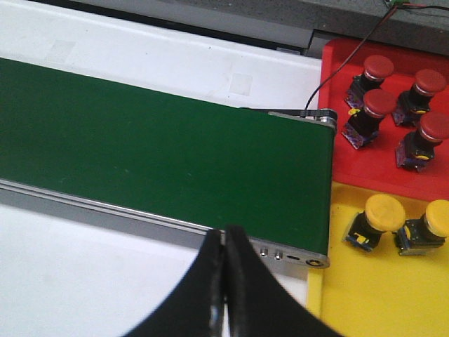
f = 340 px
Right or left: which direction should I push the yellow tray at <381, 293> to close its gap with the photo's centre line?
=> left
Compared with panning right, does panning the camera left carry less or more chance of the yellow button at <386, 213> blocking the middle of the view?
=> less
When the gripper slides sideways to push the yellow button at <386, 213>, which side of the gripper leads, left or right, from the camera's view?
=> right
